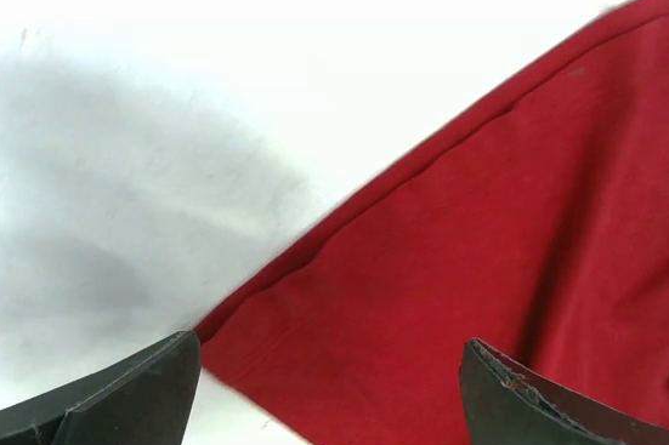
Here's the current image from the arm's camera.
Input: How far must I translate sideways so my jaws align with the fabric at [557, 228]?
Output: With respect to the gripper tips, the lateral displacement of the fabric is 104 mm to the right.
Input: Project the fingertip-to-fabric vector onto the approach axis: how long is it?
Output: The fingertips would come level with the fabric after a forward move of 83 mm.
